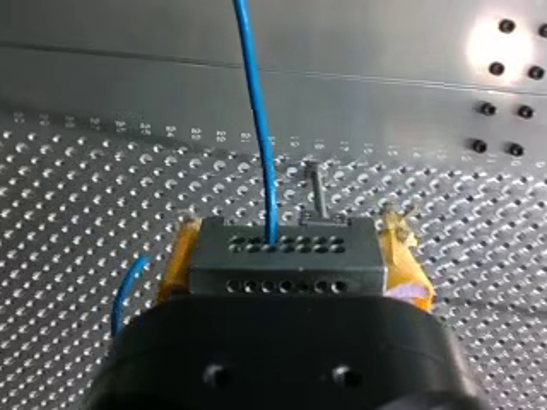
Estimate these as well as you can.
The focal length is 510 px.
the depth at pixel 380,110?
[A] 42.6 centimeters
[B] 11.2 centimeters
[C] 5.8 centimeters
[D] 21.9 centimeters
A
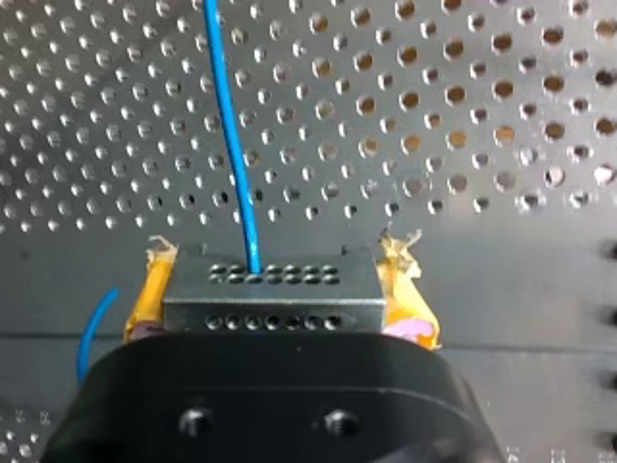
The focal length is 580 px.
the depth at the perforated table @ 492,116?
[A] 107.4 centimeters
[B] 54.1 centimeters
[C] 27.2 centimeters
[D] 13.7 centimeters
C
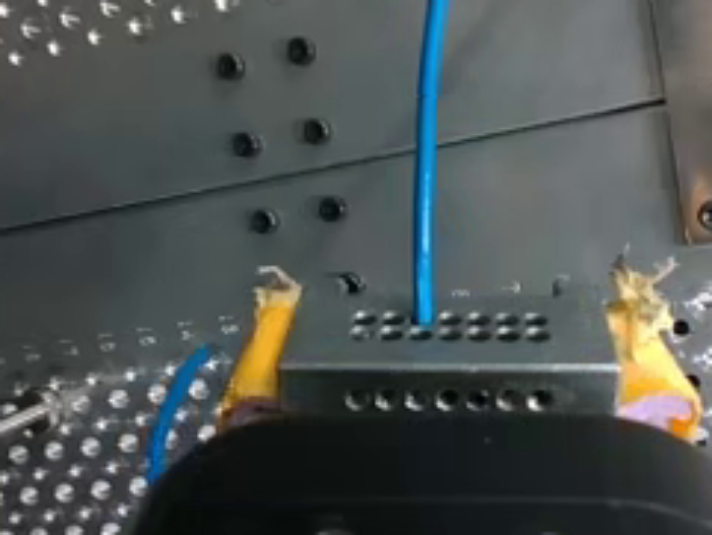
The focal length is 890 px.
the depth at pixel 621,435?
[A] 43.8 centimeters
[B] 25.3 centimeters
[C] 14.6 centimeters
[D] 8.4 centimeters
D
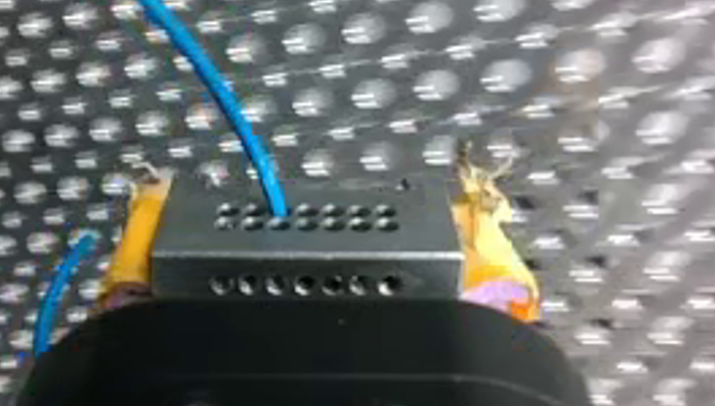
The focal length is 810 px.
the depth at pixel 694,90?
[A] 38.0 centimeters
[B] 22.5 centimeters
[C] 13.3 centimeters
B
